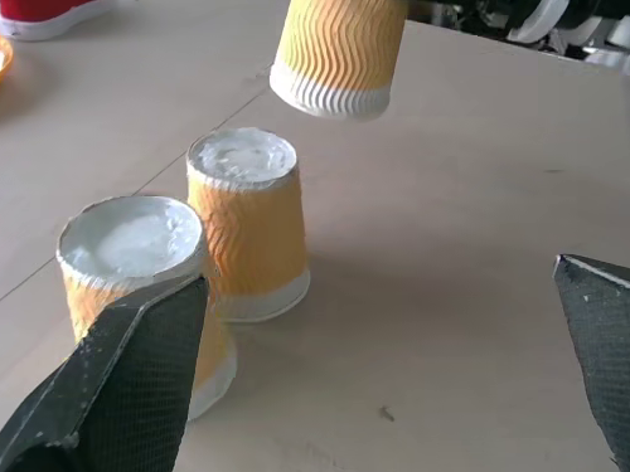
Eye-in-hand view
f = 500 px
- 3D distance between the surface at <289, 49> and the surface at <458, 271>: 17 centimeters.
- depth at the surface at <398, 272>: 31 centimeters.
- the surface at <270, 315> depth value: 27 centimeters.
